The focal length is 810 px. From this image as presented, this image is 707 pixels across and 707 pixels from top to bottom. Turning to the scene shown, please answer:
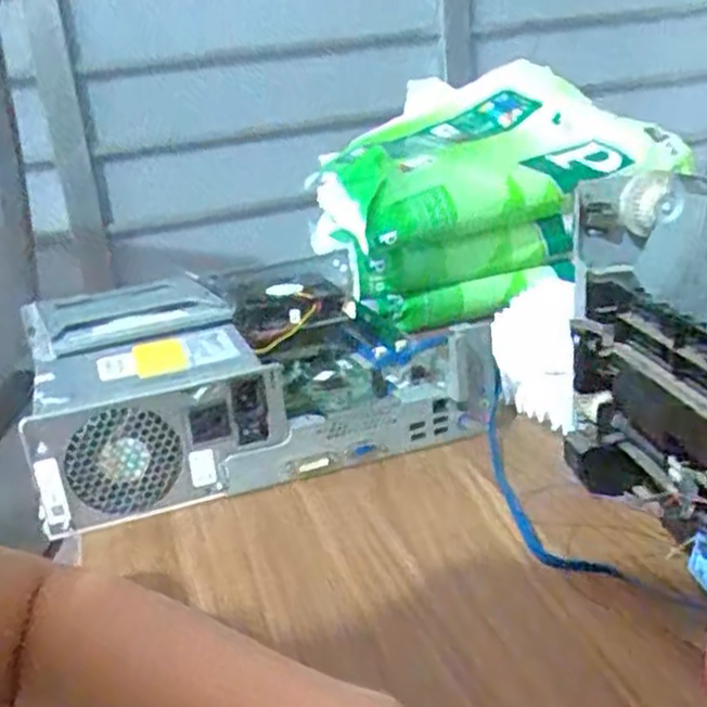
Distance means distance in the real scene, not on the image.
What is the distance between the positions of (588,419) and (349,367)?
0.934ft

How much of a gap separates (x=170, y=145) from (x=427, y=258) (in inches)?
35.78

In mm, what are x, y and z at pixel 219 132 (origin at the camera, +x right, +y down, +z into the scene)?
(-256, -422, 1551)

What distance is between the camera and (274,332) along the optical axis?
2.456 ft

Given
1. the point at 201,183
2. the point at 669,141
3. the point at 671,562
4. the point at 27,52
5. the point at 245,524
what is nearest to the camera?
the point at 671,562

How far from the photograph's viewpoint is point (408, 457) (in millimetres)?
601

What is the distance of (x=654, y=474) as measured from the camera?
46.8 cm

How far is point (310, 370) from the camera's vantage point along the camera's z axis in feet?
2.521

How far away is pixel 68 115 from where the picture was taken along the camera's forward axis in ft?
4.766

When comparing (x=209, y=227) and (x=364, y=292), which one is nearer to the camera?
(x=364, y=292)

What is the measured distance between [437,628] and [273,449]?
18.4cm

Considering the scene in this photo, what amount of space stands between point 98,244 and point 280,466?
3.671ft

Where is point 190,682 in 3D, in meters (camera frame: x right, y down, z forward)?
(-0.062, 0.124, 0.306)

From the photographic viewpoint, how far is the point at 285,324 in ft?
2.441

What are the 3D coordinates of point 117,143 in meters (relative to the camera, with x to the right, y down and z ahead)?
(-0.442, -0.393, 1.516)

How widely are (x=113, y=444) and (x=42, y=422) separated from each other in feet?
0.150

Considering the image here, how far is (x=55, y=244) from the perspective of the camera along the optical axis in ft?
5.225

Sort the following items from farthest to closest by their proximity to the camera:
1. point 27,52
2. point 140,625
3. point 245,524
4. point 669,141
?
point 27,52 → point 669,141 → point 245,524 → point 140,625

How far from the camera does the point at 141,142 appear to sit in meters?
1.556

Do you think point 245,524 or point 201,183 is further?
point 201,183

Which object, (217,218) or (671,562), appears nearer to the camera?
(671,562)

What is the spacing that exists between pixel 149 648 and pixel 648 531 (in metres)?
0.295

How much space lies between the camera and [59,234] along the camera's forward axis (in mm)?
1587
